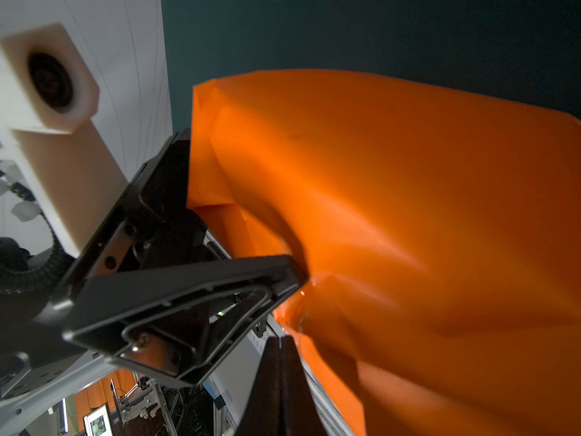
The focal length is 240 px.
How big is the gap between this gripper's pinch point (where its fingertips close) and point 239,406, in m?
0.66

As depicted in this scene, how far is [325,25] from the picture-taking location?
0.665ft

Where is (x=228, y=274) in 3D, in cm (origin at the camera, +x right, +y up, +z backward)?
(-2.2, -1.9, -8.7)

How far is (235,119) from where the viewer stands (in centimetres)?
7.8

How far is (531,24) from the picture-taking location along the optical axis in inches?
4.89

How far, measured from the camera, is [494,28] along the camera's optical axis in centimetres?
13.3

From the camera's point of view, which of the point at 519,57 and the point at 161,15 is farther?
the point at 161,15

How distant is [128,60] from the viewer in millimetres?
453

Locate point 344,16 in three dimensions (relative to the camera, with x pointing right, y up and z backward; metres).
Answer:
(0.042, 0.149, -0.190)

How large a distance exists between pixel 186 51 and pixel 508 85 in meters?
0.44

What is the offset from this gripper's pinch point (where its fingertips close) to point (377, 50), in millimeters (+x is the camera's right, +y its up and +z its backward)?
(69, 163, -83)

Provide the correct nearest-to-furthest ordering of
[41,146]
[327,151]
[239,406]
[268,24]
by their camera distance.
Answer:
[327,151]
[41,146]
[268,24]
[239,406]

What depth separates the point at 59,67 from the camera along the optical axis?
0.08m

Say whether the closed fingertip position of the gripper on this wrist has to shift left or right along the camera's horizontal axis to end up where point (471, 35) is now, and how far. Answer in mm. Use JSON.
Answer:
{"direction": "right", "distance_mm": 109}

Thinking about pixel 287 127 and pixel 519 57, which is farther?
pixel 519 57

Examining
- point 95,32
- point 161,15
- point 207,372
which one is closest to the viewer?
point 207,372

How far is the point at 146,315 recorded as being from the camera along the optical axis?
0.289 ft

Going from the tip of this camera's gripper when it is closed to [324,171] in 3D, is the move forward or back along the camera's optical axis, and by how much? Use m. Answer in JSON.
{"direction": "back", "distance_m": 0.029}

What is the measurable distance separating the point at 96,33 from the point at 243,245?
54.1 centimetres

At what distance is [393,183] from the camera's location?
6.2 centimetres

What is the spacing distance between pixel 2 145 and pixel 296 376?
5.03 inches

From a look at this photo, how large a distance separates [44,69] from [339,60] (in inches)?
7.52

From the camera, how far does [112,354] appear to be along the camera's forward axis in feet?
0.30

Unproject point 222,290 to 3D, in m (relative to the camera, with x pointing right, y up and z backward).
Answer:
(-0.026, -0.025, -0.091)

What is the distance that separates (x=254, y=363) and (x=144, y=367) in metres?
0.43

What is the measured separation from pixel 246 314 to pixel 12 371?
0.18 meters

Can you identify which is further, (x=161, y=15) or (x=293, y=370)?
(x=161, y=15)
